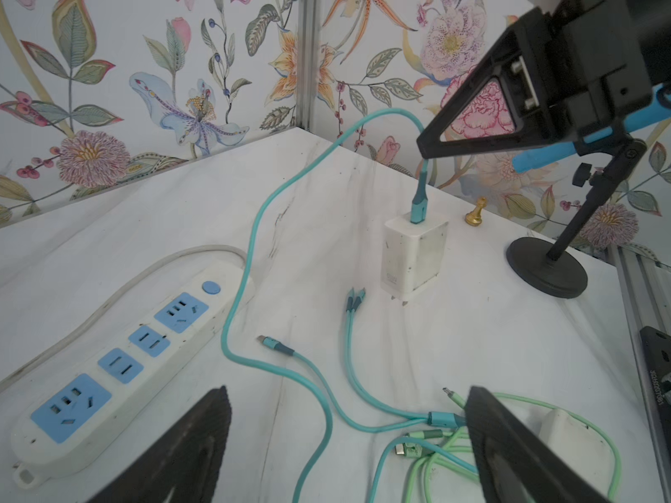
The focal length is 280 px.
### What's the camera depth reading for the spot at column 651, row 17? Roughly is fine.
It's 0.11 m away.

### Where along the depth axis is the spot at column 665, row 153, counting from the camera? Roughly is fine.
The spot at column 665, row 153 sits about 0.42 m away.

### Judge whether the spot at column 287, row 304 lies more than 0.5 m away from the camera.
No.

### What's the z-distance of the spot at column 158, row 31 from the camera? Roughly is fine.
Its depth is about 0.43 m.

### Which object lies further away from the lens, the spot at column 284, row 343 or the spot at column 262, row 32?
I'd go with the spot at column 262, row 32.

